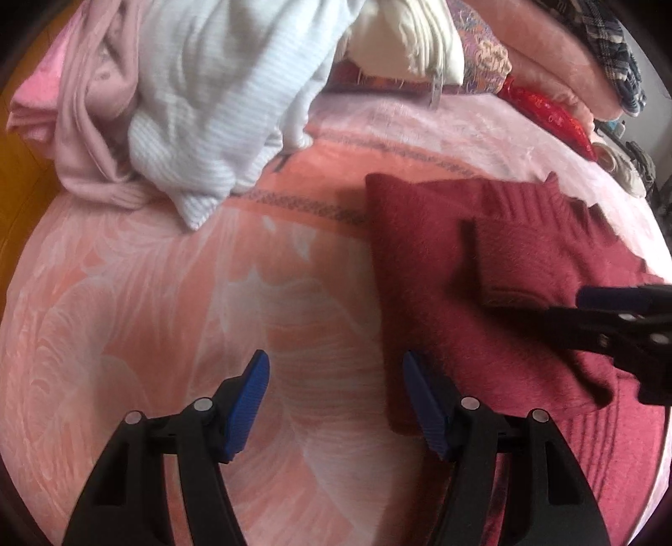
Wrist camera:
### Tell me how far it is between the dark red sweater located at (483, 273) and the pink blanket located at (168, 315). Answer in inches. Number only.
8.4

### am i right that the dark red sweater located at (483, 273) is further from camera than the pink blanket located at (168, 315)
No

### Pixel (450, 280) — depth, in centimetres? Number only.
13.9

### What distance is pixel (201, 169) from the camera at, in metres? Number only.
0.154

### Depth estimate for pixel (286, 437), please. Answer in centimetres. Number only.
12.8

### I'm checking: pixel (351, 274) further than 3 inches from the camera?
Yes

